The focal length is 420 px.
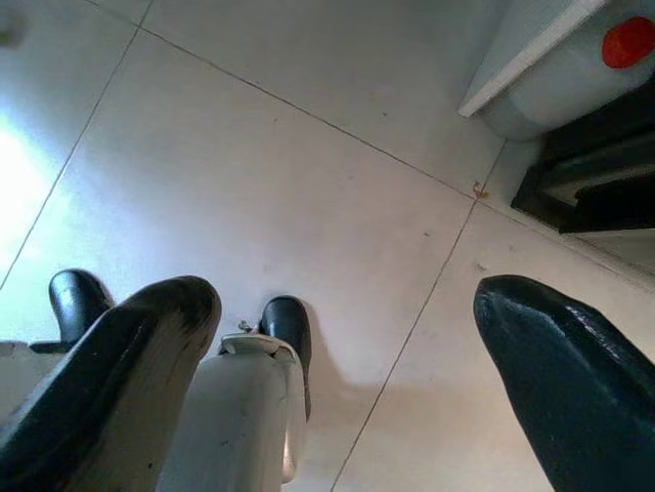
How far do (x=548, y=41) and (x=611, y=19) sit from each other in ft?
0.205

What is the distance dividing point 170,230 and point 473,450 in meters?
0.582

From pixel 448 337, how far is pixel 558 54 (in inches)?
16.03

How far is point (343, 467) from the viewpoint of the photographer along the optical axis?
640mm

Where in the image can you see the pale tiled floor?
(306, 164)

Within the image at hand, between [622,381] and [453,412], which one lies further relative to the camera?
[453,412]

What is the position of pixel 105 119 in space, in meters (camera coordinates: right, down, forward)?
(-0.335, -0.186, 0.618)

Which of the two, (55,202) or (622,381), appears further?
(55,202)

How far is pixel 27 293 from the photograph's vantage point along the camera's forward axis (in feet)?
2.055

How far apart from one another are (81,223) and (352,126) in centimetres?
43.7

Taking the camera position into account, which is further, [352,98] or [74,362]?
[352,98]

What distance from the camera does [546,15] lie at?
0.433 meters

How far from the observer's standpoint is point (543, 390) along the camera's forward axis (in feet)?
0.247

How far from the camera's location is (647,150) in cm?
41.1

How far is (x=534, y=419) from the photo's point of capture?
0.079m

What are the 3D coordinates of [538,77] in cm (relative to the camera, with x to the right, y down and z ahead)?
(24.6, -19.3, 47.7)

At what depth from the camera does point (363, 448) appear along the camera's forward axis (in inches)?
25.20

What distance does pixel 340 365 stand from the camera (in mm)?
635
